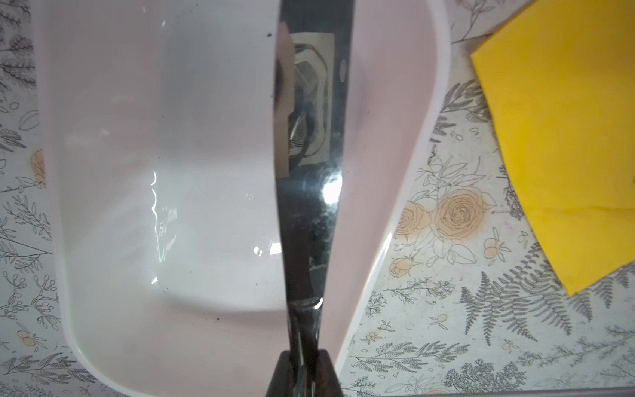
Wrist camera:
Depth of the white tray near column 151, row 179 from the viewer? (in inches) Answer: 6.8 inches, roughly.
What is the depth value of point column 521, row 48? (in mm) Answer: Roughly 168 millimeters from the viewpoint.
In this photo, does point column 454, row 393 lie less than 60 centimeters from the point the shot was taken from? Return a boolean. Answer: true
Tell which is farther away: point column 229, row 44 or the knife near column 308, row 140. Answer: Point column 229, row 44 is the more distant one.
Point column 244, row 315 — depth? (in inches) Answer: About 8.1 inches from the camera.
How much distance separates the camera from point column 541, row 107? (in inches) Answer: It's 7.0 inches away.
